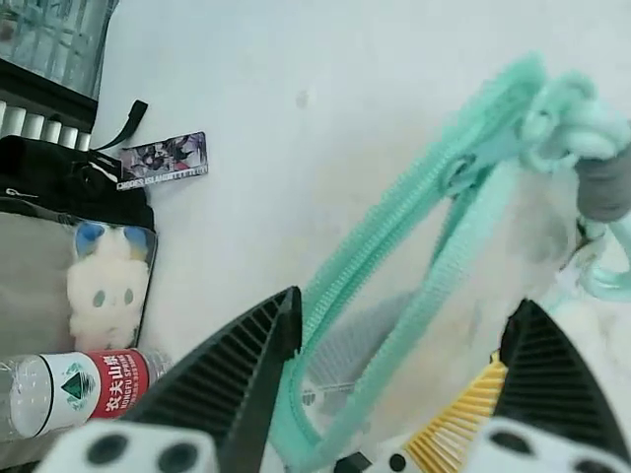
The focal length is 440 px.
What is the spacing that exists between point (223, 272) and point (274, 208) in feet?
0.28

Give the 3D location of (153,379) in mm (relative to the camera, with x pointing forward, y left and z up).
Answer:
(431, 167, -138)

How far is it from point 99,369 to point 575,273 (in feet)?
1.22

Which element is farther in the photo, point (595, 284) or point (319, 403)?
point (319, 403)

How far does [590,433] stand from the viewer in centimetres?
7.6

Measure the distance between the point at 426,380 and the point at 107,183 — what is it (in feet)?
1.19

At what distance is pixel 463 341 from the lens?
0.991 feet

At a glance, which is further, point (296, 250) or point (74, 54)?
point (74, 54)

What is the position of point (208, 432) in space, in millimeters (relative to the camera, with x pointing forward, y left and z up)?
(83, 22, -36)

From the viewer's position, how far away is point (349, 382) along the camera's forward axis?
34.2cm

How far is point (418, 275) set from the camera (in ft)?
1.07

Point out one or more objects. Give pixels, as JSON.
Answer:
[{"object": "teal zip", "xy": [394, 227]}]

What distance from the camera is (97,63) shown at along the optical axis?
2.075ft

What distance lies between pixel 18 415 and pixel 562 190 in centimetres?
41.3

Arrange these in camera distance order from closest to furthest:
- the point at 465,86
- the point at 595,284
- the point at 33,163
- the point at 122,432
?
the point at 122,432
the point at 595,284
the point at 465,86
the point at 33,163

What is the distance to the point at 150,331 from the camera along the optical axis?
0.48 m

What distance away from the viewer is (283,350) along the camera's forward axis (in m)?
0.12

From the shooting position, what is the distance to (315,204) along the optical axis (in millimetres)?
386
